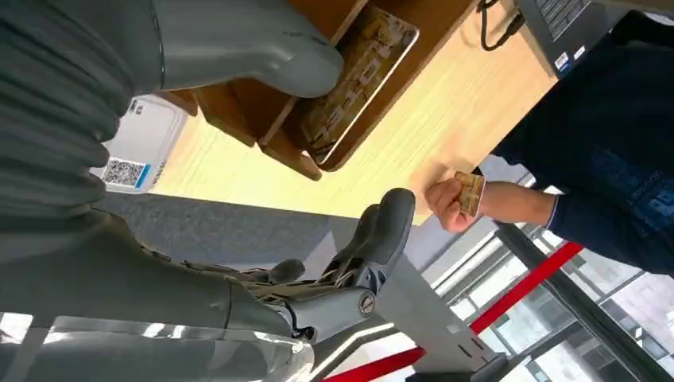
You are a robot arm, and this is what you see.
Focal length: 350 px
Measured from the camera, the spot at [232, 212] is 150.5cm away.
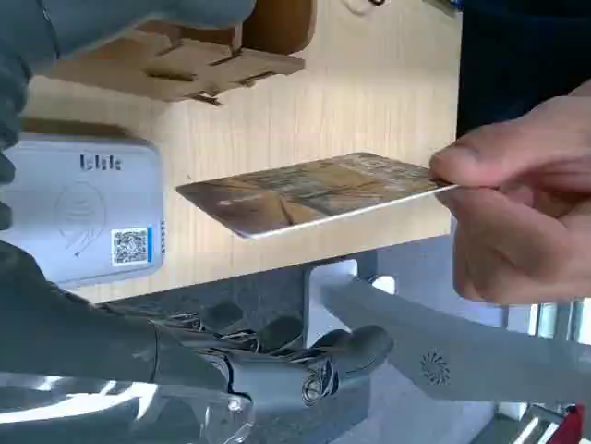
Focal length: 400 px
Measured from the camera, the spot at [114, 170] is 22.7cm away.
